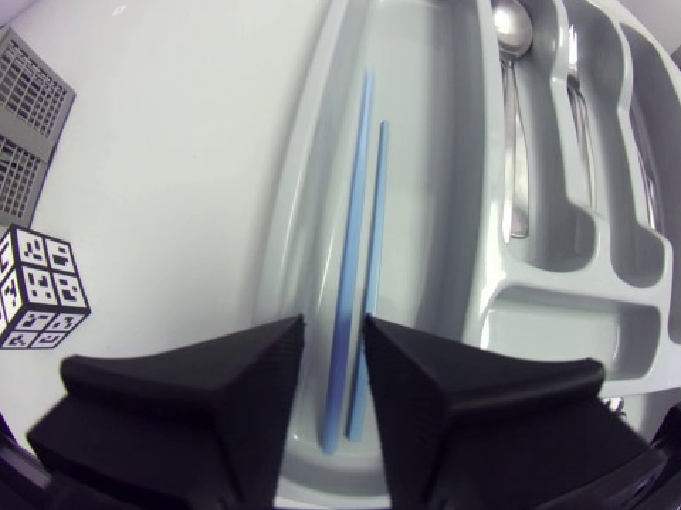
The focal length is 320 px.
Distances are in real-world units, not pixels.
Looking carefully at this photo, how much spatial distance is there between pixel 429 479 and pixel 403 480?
1.9 cm

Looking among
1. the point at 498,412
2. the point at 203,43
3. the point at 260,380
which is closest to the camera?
the point at 498,412

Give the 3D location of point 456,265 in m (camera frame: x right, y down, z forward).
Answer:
(0.053, 0.005, 0.143)

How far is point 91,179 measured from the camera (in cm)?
18.7

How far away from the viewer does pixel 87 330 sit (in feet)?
0.55

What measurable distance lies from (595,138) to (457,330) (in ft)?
0.62

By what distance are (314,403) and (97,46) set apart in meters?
0.40

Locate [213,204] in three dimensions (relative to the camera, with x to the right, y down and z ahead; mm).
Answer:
(-75, -29, 178)

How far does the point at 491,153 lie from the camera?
0.12m

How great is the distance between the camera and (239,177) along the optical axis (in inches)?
7.08

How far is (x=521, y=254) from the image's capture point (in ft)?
0.53

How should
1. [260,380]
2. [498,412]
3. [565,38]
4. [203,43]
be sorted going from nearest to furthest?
[498,412]
[260,380]
[565,38]
[203,43]

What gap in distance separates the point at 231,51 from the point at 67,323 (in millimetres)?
231

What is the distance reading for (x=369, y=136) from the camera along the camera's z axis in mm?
179

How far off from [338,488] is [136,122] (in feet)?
0.88

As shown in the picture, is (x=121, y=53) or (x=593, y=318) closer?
(x=593, y=318)

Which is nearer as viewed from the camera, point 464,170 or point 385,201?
point 464,170

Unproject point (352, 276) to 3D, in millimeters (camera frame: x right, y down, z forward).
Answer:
(6, 11, 164)

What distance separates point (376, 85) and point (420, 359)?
18.0cm

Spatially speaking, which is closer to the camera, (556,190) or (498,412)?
(498,412)

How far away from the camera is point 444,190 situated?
0.559 ft

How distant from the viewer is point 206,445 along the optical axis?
0.123 ft

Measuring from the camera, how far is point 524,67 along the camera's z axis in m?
0.18
